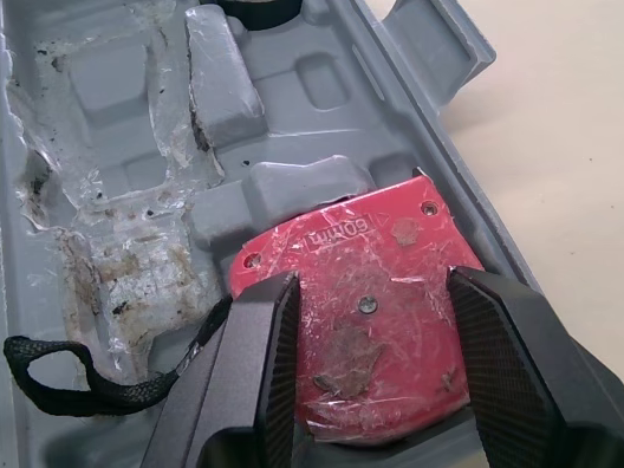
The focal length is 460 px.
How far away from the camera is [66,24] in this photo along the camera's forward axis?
18.3cm

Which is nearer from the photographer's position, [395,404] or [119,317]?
[395,404]

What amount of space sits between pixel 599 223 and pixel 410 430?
0.093 meters

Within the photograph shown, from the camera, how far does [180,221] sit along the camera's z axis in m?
0.137

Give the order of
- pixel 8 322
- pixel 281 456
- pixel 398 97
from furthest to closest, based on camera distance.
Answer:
pixel 398 97, pixel 8 322, pixel 281 456

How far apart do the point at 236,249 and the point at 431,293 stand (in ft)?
0.181

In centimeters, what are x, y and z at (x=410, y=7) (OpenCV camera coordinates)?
(3.0, -6.9, 14.0)

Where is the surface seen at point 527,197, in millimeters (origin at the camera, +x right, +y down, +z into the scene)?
(69, -12, 145)

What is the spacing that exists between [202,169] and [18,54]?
0.270 feet

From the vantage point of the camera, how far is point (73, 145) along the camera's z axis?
0.154 meters

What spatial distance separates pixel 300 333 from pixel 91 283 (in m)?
0.062

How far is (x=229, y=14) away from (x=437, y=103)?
84 millimetres

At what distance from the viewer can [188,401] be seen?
0.062 meters

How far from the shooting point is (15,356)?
0.085 metres

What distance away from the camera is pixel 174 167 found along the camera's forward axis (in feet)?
0.483

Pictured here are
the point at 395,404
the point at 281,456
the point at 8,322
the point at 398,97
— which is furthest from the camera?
the point at 398,97

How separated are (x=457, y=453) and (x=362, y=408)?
2.2cm

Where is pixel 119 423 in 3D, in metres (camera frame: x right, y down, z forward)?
(-0.045, 0.044, 0.109)

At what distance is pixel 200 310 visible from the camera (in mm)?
124

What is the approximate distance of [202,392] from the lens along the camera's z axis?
6.3 cm

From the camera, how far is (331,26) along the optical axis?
16.5cm

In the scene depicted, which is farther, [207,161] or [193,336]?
[207,161]

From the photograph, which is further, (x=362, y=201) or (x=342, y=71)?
(x=342, y=71)
